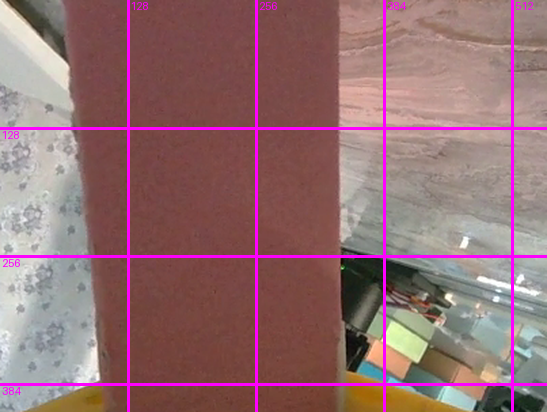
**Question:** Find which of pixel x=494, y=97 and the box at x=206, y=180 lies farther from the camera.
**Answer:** pixel x=494, y=97

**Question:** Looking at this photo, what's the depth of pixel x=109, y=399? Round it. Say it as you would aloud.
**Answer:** six centimetres

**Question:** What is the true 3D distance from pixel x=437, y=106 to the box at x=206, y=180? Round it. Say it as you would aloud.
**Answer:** sixteen centimetres

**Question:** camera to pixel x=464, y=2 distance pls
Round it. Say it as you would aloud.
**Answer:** fourteen centimetres

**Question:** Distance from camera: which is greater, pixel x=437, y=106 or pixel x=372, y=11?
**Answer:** pixel x=437, y=106

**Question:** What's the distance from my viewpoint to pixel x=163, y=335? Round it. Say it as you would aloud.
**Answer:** six centimetres

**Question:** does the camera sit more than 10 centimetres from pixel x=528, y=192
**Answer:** yes

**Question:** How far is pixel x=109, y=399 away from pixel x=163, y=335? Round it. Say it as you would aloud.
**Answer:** one centimetre

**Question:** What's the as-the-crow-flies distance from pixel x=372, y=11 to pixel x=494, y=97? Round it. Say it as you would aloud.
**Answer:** five centimetres

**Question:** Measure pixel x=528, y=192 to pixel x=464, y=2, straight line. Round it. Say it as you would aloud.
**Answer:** eleven centimetres

